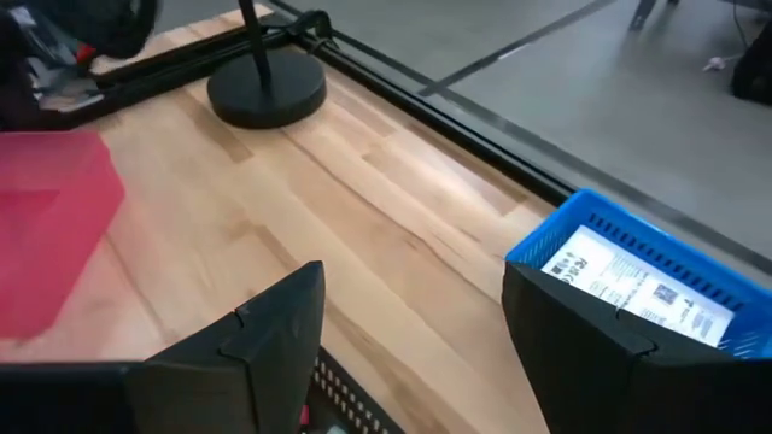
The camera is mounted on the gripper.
Tool tip moves 0.13 meters along its heading. Still short of the pink bin at (52, 221) afterwards? Answer yes or no.
=> yes
I need the approach-axis distance from the fingertips to the blue bin at (588, 210). Give it in metres.
=> 0.222
Gripper needs to go left or right to reach the pink bin at (52, 221)?
=> left
Check: the blue bin at (588, 210) lies to the left of the end effector? Answer yes or no.
=> no
